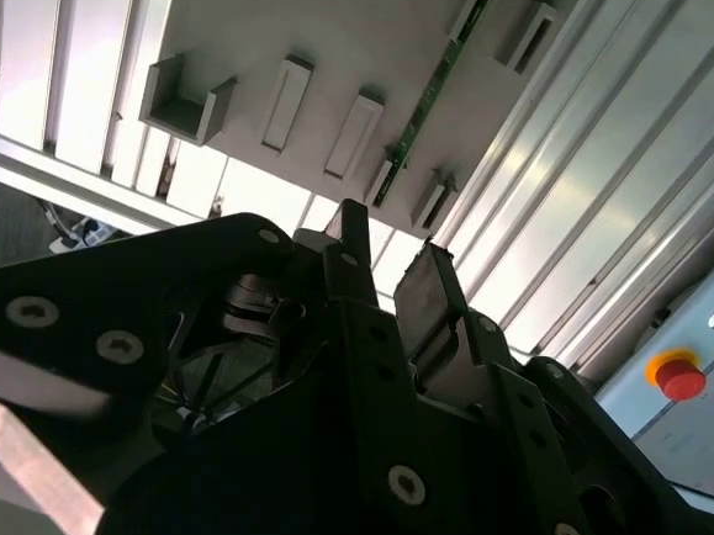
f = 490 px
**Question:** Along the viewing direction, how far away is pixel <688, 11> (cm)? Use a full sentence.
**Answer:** The camera is separated from pixel <688, 11> by 27.5 centimeters.

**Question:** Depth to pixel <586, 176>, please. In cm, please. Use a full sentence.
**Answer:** The distance between the lens and pixel <586, 176> is 32.7 centimeters.

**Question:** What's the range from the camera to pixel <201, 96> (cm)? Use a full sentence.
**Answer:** Pixel <201, 96> sits 30.7 centimeters from the camera.

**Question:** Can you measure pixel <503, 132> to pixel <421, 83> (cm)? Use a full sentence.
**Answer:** A straight line from pixel <503, 132> to pixel <421, 83> would be 6.4 centimeters long.

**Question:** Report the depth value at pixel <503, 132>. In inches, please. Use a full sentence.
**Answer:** In this image, the depth of pixel <503, 132> is roughly 12.4 inches.

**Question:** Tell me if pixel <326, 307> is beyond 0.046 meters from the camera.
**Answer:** Yes.

